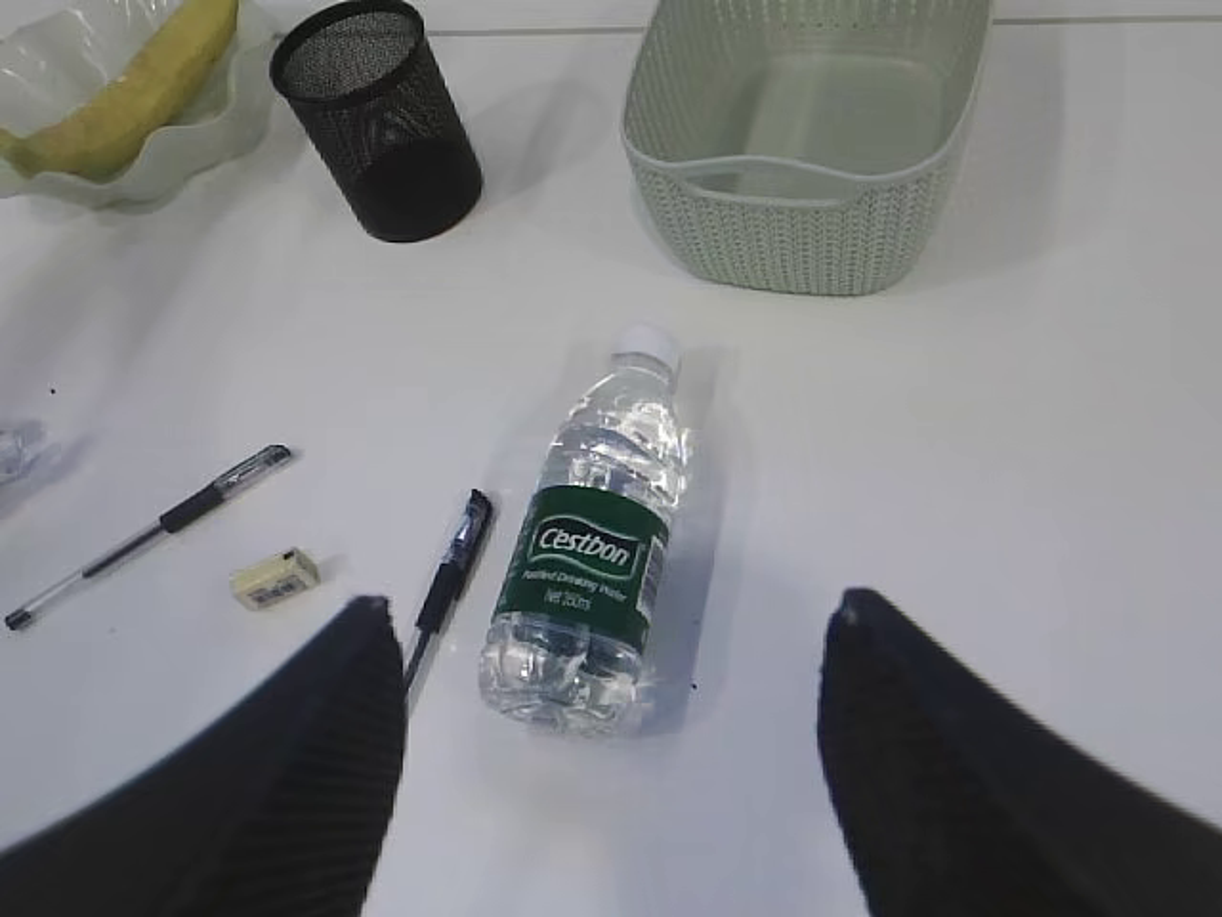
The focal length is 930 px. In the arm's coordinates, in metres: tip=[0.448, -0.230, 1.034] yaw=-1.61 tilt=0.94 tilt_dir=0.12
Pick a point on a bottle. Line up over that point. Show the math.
Bottle: pixel (585, 553)
Going straight down, the gripper lands at: (743, 818)
Offset right in the picture ≈ -0.048 m
Offset up in the picture ≈ 0.088 m
Picture right, in the arm's axes = (cos(yaw), sin(yaw)) = (cos(-1.61), sin(-1.61)) = (-0.039, -0.999)
Picture up, in the arm's axes = (-sin(yaw), cos(yaw)) = (0.999, -0.039)
Move = offset right * picture right + offset up * picture up = -0.048 * (-0.039, -0.999) + 0.088 * (0.999, -0.039) = (0.090, 0.045) m
Target = tip + move = (0.448, -0.230) + (0.090, 0.045) = (0.538, -0.185) m
Length of the move = sqrt(0.090^2 + 0.045^2) = 0.101 m
Lined up before the move (within 0.02 m)? 0.101 >= 0.02, so no
